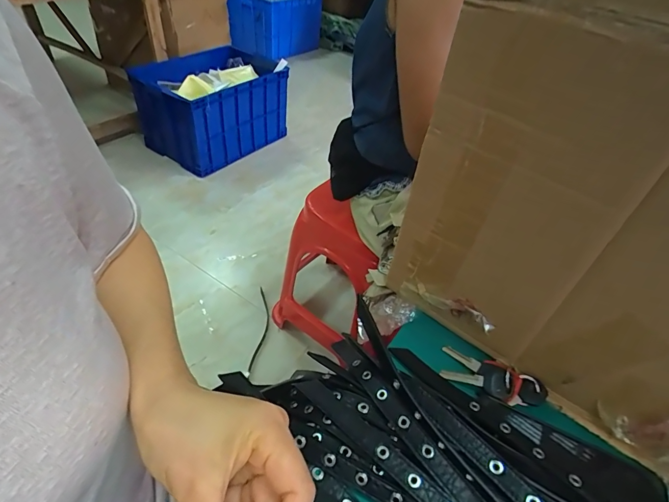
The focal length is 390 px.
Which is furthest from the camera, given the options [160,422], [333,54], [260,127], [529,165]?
[333,54]

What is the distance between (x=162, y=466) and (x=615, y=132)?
0.34 m

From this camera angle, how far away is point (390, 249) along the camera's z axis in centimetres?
65.4

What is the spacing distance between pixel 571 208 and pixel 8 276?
355 millimetres

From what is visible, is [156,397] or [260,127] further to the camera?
[260,127]

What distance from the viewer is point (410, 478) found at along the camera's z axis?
1.021ft

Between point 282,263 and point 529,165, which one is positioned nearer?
point 529,165

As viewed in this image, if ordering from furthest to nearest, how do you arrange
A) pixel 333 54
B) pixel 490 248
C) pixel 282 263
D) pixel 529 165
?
pixel 333 54 → pixel 282 263 → pixel 490 248 → pixel 529 165

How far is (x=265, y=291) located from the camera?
1294 mm

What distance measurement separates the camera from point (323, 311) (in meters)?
1.35

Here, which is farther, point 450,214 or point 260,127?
point 260,127

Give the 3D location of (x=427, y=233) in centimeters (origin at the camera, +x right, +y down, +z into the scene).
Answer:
(9.5, -1.8, 39.9)

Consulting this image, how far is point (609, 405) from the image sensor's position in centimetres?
36.0

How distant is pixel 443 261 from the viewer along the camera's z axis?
16.10 inches

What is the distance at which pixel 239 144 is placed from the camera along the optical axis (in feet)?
5.60

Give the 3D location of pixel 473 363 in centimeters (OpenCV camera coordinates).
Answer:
(14.6, 11.9, 41.3)

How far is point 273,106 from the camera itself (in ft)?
5.77

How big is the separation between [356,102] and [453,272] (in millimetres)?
429

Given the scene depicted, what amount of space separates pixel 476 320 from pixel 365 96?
1.452ft

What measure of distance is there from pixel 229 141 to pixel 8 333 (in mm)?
1591

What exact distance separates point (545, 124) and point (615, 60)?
2.15 inches

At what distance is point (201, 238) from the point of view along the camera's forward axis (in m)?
1.48

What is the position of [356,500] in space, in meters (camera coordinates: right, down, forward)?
(0.018, 0.204, 0.320)
